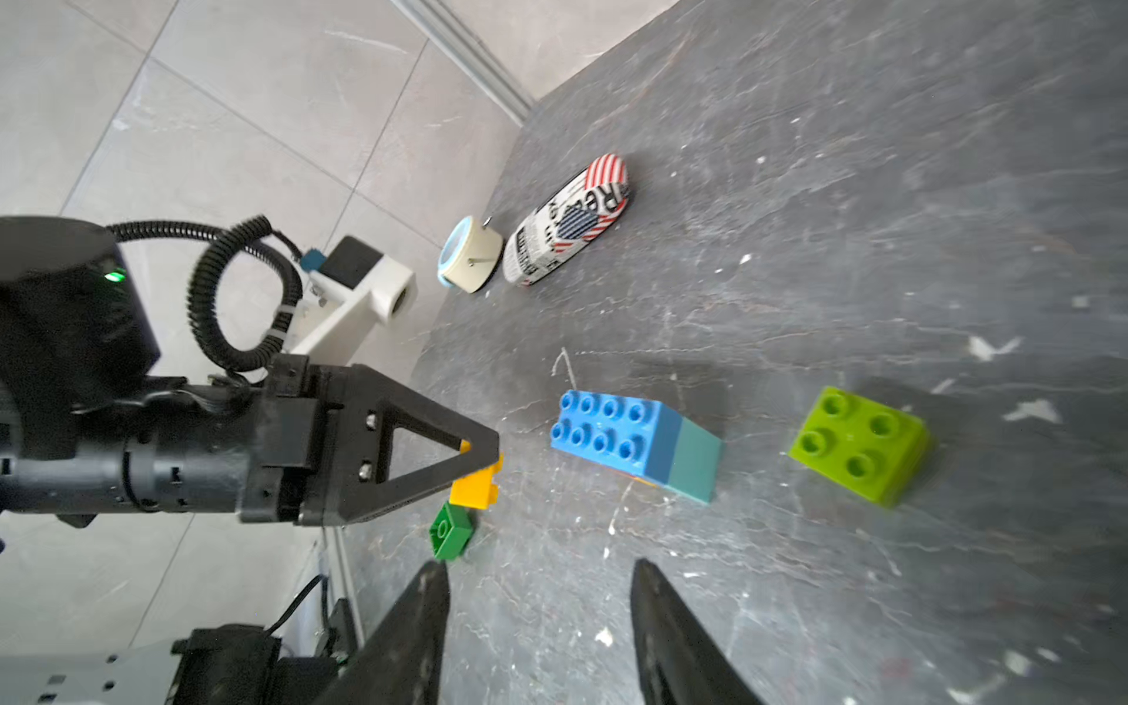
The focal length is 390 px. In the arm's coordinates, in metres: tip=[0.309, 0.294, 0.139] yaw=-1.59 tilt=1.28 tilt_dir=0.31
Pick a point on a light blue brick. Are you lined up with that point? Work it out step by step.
Light blue brick: pixel (620, 432)
Where the gripper would land if it went straight down: (769, 628)
Error right in the picture: about -0.019 m
Error up in the picture: about 0.069 m
Picture right, in the arm's axes = (cos(yaw), sin(yaw)) = (cos(-1.59), sin(-1.59)) = (-0.019, -1.000)
Picture up, in the arm's axes = (-sin(yaw), cos(yaw)) = (1.000, -0.019)
Move = error right * picture right + error up * picture up = -0.019 * (-0.019, -1.000) + 0.069 * (1.000, -0.019) = (0.069, 0.018) m
Target = tip + move = (0.309, 0.294) + (0.069, 0.018) = (0.378, 0.312) m
Length of the move = sqrt(0.069^2 + 0.018^2) = 0.071 m
Lined up (within 0.02 m)? 0.071 >= 0.02, so no
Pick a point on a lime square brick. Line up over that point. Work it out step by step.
Lime square brick: pixel (863, 444)
Where the gripper would land if it went straight down: (769, 628)
Error right in the picture: about 0.061 m
Error up in the picture: about 0.047 m
Picture right, in the arm's axes = (cos(yaw), sin(yaw)) = (cos(-1.59), sin(-1.59)) = (-0.019, -1.000)
Picture up, in the arm's axes = (-sin(yaw), cos(yaw)) = (1.000, -0.019)
Move = error right * picture right + error up * picture up = 0.061 * (-0.019, -1.000) + 0.047 * (1.000, -0.019) = (0.046, -0.062) m
Target = tip + move = (0.309, 0.294) + (0.046, -0.062) = (0.355, 0.232) m
Length of the move = sqrt(0.046^2 + (-0.062)^2) = 0.077 m
Already lined up (within 0.02 m)? 0.077 >= 0.02, so no
